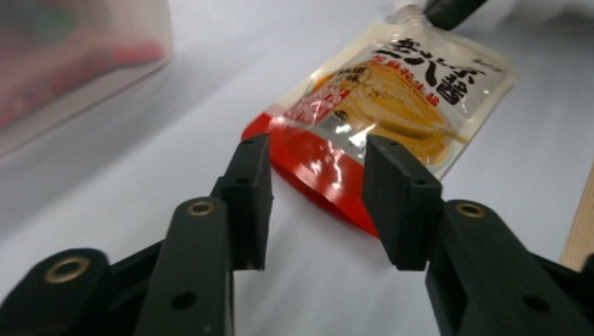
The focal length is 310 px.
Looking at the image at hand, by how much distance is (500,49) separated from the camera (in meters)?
0.221

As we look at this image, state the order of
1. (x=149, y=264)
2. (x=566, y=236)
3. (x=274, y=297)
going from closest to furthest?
(x=149, y=264)
(x=274, y=297)
(x=566, y=236)

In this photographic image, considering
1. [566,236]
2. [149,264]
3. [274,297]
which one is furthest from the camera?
[566,236]

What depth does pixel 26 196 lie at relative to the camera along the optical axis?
5.35 inches

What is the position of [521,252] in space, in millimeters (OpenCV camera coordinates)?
(44, 17, 61)

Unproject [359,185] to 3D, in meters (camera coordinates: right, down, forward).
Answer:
(0.027, 0.008, 0.136)

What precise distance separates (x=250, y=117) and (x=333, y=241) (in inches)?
3.15

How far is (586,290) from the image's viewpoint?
62mm

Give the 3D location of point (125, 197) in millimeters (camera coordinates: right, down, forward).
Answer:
(-77, 13, 139)

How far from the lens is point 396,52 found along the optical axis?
0.603ft

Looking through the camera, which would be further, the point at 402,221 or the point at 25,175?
the point at 25,175

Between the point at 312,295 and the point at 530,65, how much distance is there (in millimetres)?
218

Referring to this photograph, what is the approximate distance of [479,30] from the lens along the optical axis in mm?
230

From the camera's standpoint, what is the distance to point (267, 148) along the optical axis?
103 mm

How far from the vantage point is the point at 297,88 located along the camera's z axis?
0.184 meters

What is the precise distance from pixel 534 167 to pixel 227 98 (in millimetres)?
172

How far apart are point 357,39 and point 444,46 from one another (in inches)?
2.17

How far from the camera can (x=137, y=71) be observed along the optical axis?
169 millimetres

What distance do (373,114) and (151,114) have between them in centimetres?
11.5

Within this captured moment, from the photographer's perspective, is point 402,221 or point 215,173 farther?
point 215,173

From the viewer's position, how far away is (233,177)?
8.2 cm

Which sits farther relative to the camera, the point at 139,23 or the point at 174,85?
the point at 174,85

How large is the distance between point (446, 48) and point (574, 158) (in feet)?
0.315
